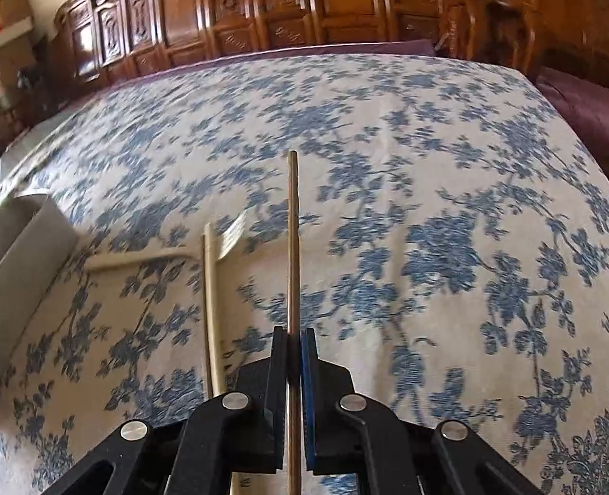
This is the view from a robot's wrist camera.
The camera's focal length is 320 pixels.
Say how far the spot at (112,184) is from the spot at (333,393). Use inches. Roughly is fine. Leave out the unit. 13
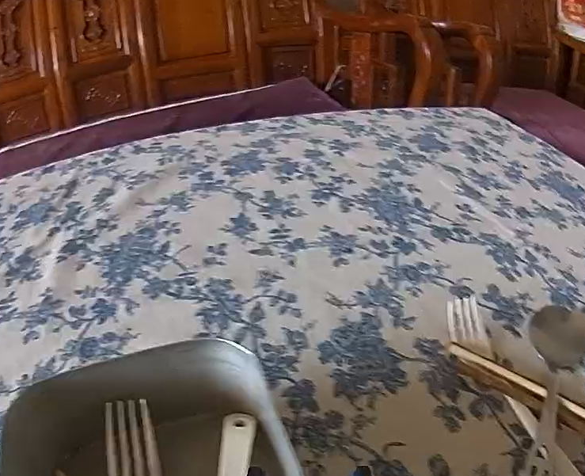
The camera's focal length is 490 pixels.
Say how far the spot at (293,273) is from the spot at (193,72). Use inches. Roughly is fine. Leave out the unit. 40
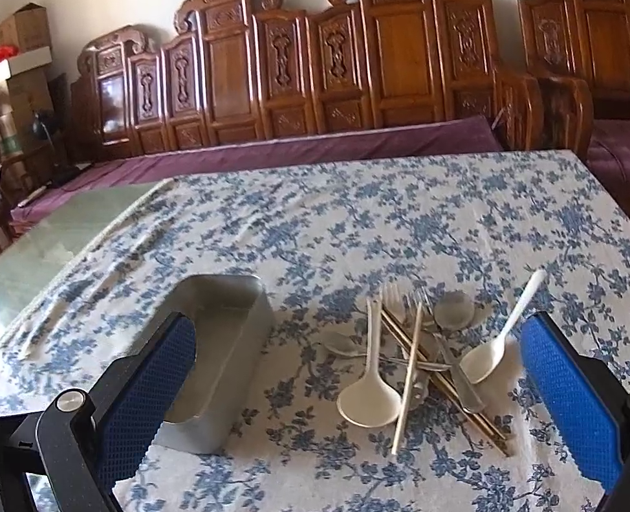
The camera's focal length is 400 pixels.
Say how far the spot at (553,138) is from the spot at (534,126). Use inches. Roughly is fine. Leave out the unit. 9
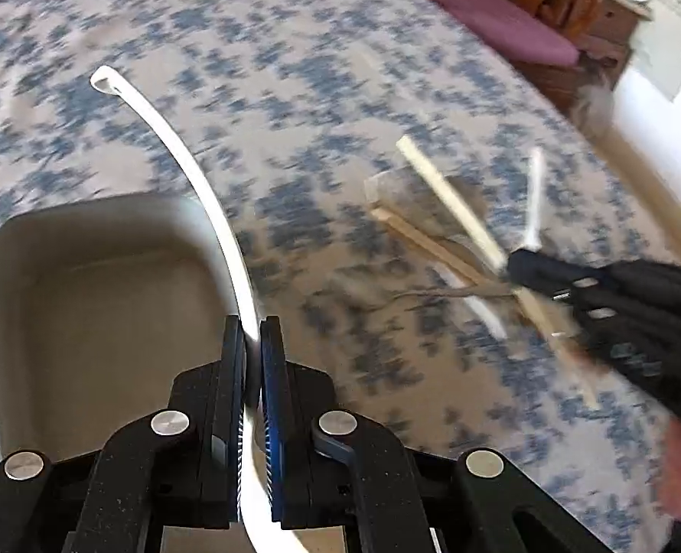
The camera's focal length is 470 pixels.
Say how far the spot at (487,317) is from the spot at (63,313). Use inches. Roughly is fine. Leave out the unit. 11
